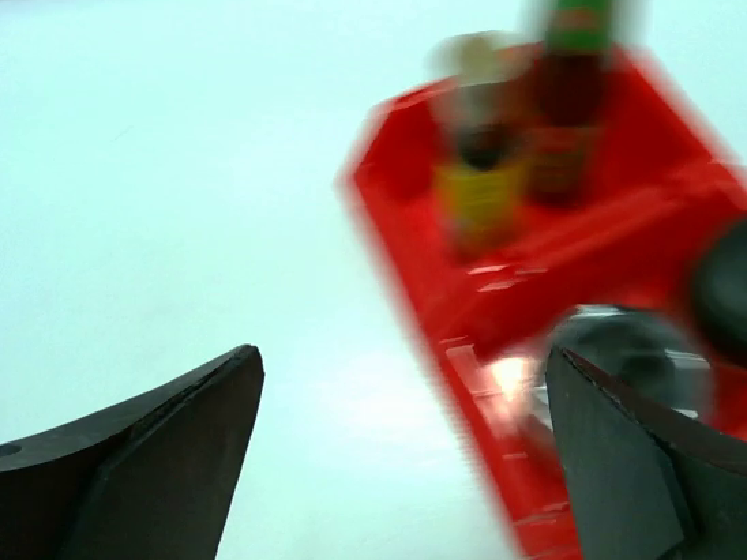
How far is the red plastic bin at (644, 191) in front of your fingers, counting only the gripper's forward direction? Use millimetres. Answer in JSON. -> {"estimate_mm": 133}
What's the sideways correction so the jaws line up with the red plastic bin at (644, 191)? Use millimetres. Answer in JSON. Count right as positive. -> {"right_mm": 116}
